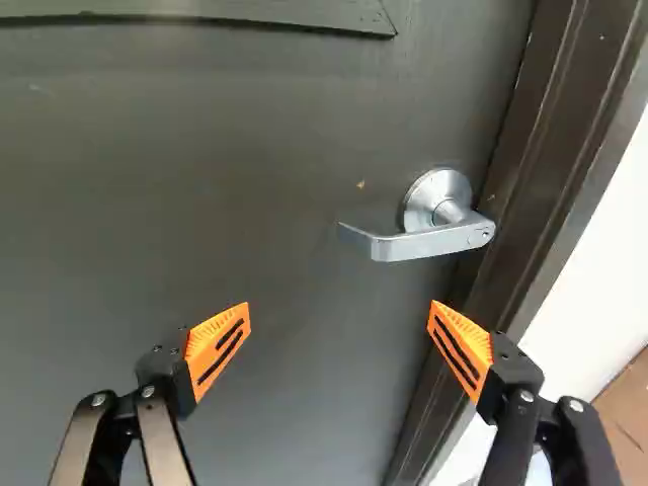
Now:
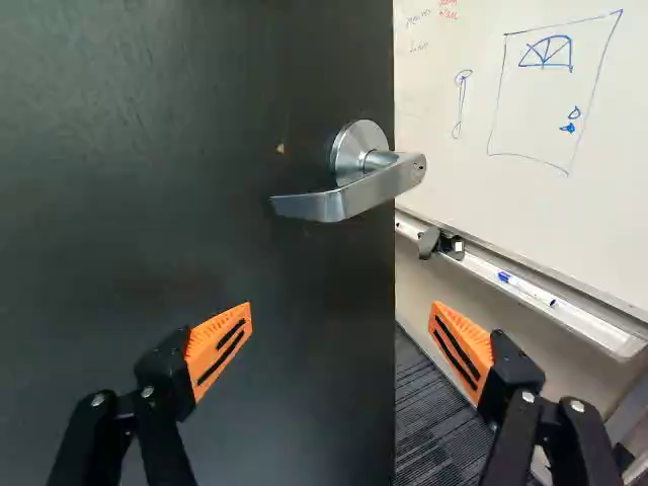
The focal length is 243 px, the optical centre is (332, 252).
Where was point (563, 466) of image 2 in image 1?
on the gripper
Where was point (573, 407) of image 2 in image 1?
on the gripper
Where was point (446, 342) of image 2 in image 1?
on the gripper
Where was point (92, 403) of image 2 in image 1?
on the gripper
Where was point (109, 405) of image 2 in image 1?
on the gripper
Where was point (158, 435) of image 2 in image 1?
on the gripper
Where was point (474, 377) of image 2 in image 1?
on the gripper
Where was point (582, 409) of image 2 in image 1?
on the gripper
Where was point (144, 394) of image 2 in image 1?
on the gripper
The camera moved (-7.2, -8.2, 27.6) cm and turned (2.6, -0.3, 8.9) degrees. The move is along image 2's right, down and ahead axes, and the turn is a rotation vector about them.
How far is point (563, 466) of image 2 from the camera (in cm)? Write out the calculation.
Same point in image 1: it moves with the camera, so can't triangulate
Depth by eye ≈ 9.2 cm
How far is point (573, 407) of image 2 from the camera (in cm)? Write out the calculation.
Same point in image 1: it moves with the camera, so can't triangulate
Depth by eye ≈ 9.8 cm
